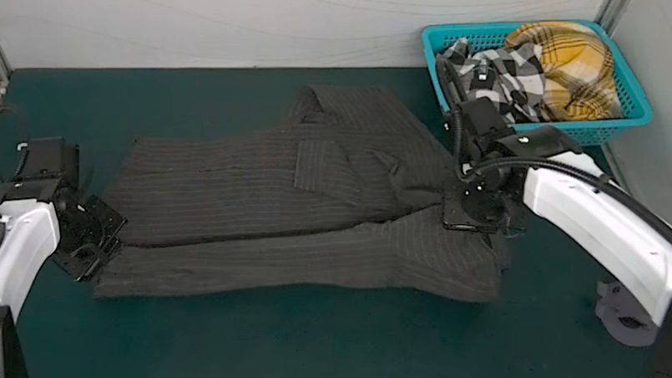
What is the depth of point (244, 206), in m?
1.028
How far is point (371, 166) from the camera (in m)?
1.087
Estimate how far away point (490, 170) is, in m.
0.628
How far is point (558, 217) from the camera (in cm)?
58.2
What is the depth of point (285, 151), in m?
1.103
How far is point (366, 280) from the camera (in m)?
0.905
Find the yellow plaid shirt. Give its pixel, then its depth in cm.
(580, 83), 110.1 cm
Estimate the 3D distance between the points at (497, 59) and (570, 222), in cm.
61.4
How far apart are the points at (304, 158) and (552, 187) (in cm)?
53.4
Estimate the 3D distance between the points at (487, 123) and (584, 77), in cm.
50.9
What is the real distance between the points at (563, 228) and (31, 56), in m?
1.040
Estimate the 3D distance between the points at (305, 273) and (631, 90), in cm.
67.2
